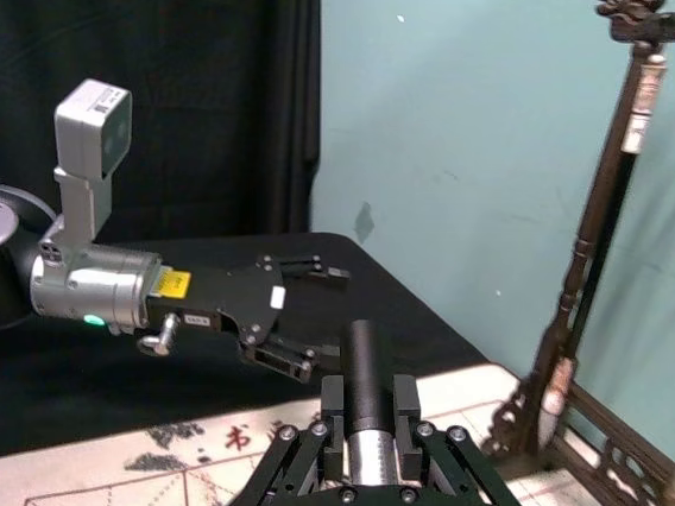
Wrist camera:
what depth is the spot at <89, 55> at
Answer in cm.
From the lens, the spot at <89, 55> is about 75.5 cm away.

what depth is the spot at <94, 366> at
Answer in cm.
From the lens, the spot at <94, 366> is about 46.3 cm away.

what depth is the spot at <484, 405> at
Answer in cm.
From the lens, the spot at <484, 405> is about 45.5 cm away.

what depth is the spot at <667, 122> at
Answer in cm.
From the lens, the spot at <667, 122> is about 34.2 cm away.

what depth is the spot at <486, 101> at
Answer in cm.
From the lens, the spot at <486, 101> is about 51.3 cm away.

